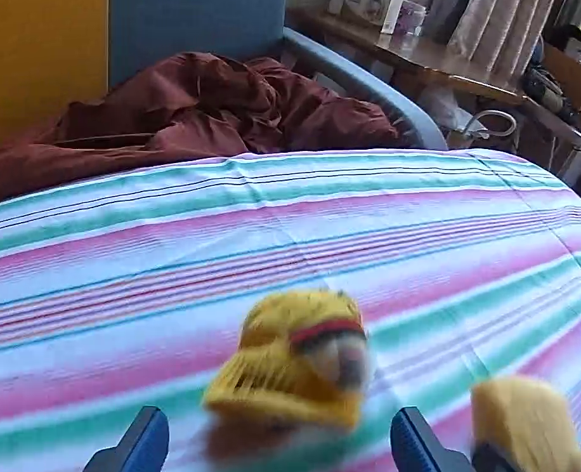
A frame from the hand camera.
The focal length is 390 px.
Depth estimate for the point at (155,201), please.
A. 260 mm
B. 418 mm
A
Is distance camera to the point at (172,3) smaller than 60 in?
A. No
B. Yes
B
